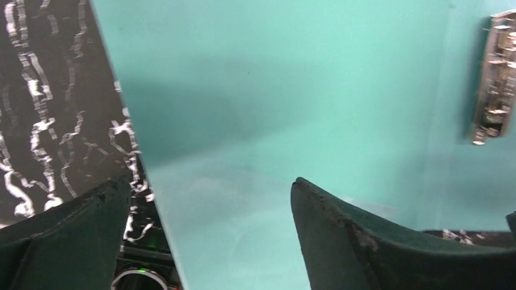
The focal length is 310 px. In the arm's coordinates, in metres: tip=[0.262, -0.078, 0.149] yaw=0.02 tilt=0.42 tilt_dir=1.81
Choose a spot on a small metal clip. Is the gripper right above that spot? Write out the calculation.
Small metal clip: at (502, 66)
Where the gripper would land: (226, 97)
Error right in the picture ≈ 0.206 m
Error up in the picture ≈ 0.035 m
Picture right, in the arm's axes = (cos(yaw), sin(yaw)) = (cos(0.02), sin(0.02)) = (1.000, 0.020)
Picture up, in the arm's axes = (-sin(yaw), cos(yaw)) = (-0.020, 1.000)
Move = error right × picture right + error up × picture up = 0.206 × (1.000, 0.020) + 0.035 × (-0.020, 1.000) = (0.205, 0.039) m
Goal = tip + move = (0.262, -0.078) + (0.205, 0.039) = (0.467, -0.039) m
Distance to move = √(0.205² + 0.039²) = 0.209 m
Lined up (within 0.02 m)? 0.209 ≥ 0.02, so no
